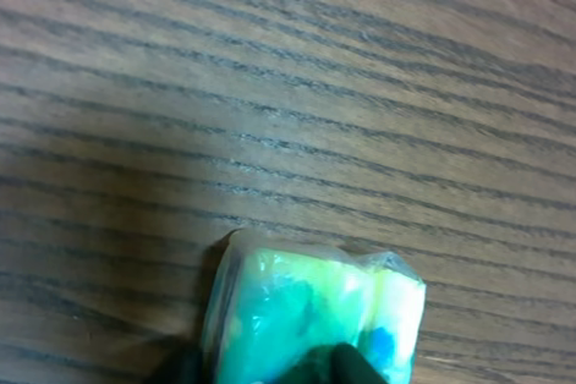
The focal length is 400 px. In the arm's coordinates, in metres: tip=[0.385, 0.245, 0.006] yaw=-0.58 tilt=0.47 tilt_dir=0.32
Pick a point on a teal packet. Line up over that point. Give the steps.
Teal packet: at (306, 297)
Where the gripper would land: (275, 363)
Offset right in the image ≈ 0.003 m
Offset up in the image ≈ 0.020 m
Image right, in the arm's axes = (cos(yaw), sin(yaw)) = (cos(-0.58), sin(-0.58)) = (0.836, -0.548)
Image up, in the arm's axes = (-sin(yaw), cos(yaw)) = (0.548, 0.836)
Move = offset right × image right + offset up × image up = 0.003 × (0.836, -0.548) + 0.020 × (0.548, 0.836) = (0.013, 0.015) m
Goal = tip + move = (0.385, 0.245) + (0.013, 0.015) = (0.398, 0.260) m
Length of the move = √(0.013² + 0.015²) = 0.01985 m
Lined up already (within 0.02 m)? 0.01985 < 0.02, so yes
